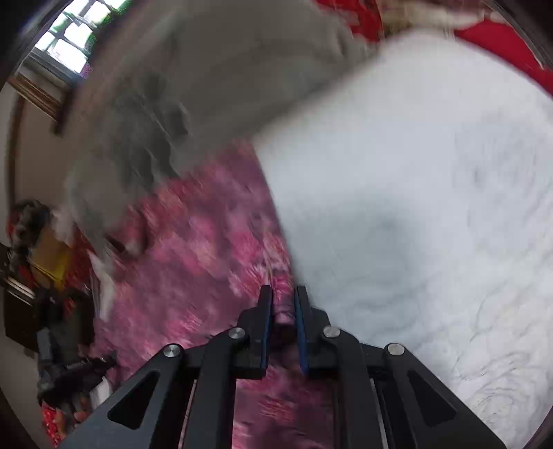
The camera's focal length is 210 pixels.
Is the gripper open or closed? The gripper is nearly closed, with its finger tips close together.
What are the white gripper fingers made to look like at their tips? The gripper fingers are black, not white, and their tips are narrow and pointed.
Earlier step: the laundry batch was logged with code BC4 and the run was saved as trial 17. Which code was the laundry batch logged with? The laundry batch was logged with code BC4.
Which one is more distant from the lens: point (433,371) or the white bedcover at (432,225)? the white bedcover at (432,225)
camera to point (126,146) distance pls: approx. 8.2 in
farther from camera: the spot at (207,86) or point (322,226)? the spot at (207,86)
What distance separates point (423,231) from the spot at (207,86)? approx. 9.2 in
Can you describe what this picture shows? A black gripper has its tips at the edge of a pinkish patterned cloth, with a wrinkled white fabric surface on the right and grey fabric behind.
